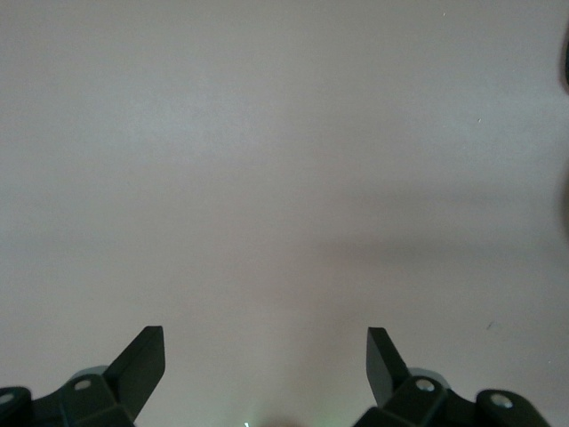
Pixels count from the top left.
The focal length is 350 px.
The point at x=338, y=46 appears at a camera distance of 56.7 centimetres.
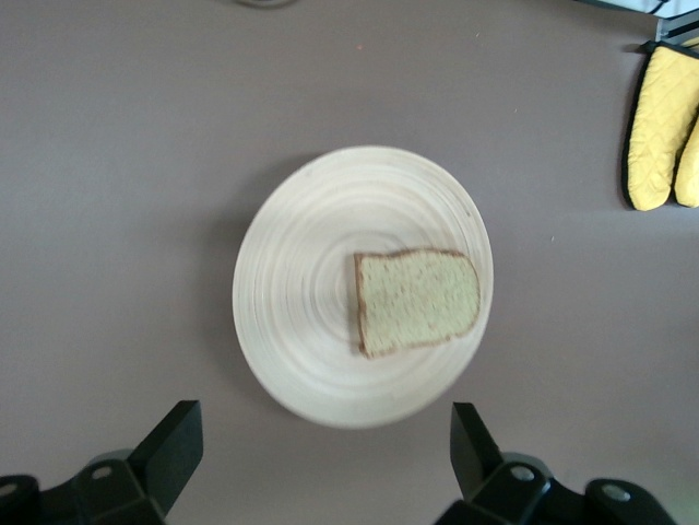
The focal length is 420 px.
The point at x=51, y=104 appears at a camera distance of 36.5 centimetres.
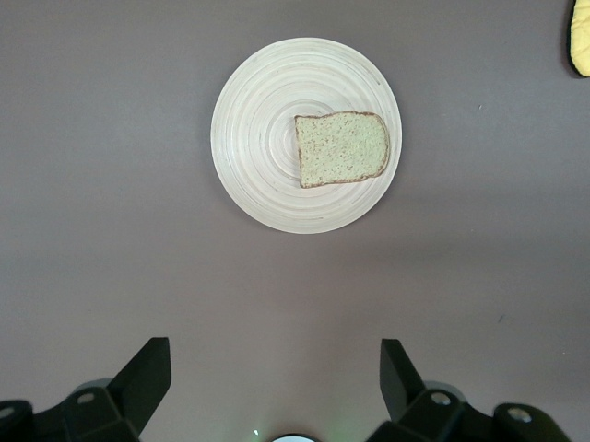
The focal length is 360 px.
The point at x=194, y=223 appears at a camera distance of 63.5 centimetres.
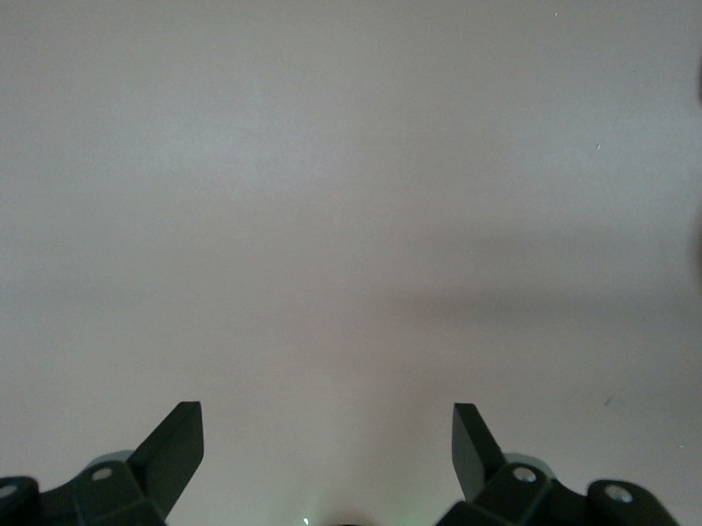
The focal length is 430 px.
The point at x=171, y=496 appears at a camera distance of 12.6 centimetres.
